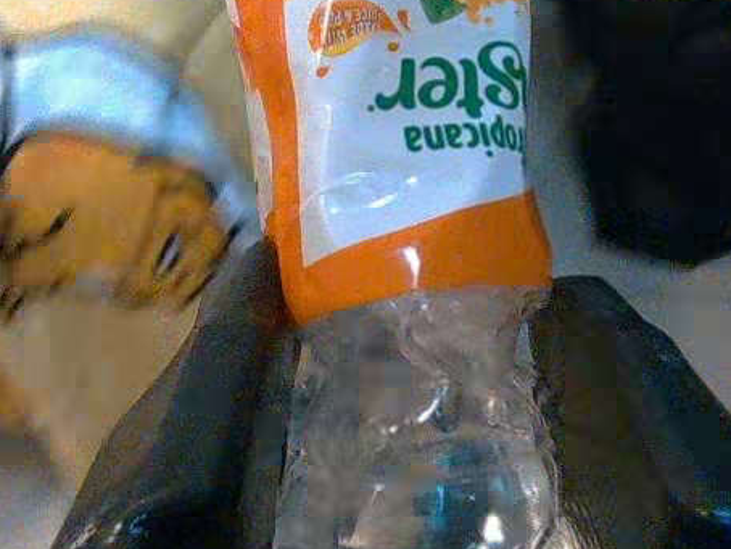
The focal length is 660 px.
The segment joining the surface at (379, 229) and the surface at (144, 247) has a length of 31 centimeters.
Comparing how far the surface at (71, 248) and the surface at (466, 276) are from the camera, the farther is the surface at (71, 248).
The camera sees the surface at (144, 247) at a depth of 37 centimeters.
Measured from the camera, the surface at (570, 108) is 99 centimeters away.
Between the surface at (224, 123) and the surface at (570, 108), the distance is 77 centimeters.
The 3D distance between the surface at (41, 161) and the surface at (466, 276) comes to 32 centimeters.
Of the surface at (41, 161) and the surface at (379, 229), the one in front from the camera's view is the surface at (379, 229).
